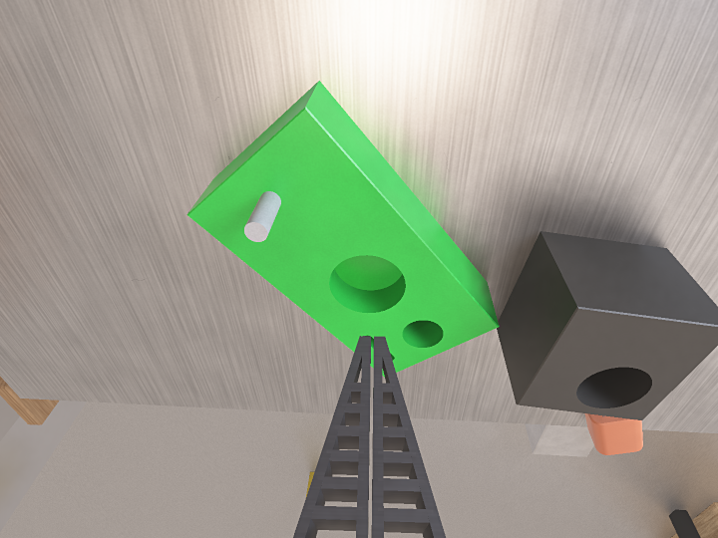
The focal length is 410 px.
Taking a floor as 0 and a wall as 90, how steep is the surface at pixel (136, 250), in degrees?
0°
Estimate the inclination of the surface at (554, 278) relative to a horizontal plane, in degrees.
90°
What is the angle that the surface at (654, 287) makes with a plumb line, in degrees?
0°
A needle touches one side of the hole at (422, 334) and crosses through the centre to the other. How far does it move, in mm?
20 millimeters
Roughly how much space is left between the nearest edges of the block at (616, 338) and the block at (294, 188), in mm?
15 millimeters
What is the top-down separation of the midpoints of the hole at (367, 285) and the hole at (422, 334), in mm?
40 millimeters
